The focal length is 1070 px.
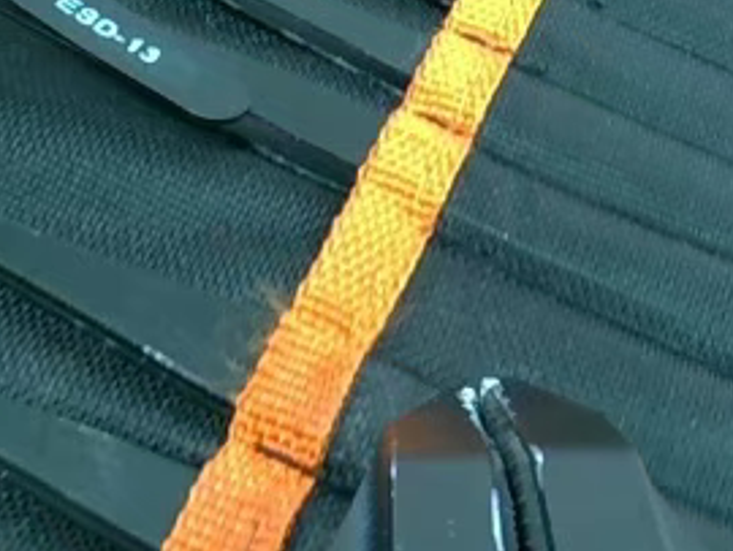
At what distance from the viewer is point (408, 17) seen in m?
0.135

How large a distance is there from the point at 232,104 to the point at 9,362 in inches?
1.52

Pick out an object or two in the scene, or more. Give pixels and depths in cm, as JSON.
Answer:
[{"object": "orange edging", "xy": [327, 329], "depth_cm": 11.1}]

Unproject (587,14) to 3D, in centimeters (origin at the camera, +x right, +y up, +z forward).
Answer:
(2.9, 3.5, 14.4)

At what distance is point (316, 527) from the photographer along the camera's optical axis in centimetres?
9.9

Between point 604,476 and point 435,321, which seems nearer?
point 604,476

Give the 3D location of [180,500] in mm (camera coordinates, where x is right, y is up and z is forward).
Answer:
(-17, -21, 98)

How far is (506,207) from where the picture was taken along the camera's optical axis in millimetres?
122

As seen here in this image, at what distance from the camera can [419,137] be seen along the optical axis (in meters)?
0.127

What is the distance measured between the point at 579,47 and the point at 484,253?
0.037 metres

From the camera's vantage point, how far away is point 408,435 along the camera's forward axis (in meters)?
0.084

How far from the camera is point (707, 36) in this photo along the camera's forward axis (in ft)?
0.478

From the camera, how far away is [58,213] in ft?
0.380

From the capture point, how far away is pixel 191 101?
123mm

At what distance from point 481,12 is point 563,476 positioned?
7.8cm

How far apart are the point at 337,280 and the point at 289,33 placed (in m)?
0.035

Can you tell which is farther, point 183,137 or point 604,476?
point 183,137

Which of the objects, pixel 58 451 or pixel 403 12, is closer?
pixel 58 451
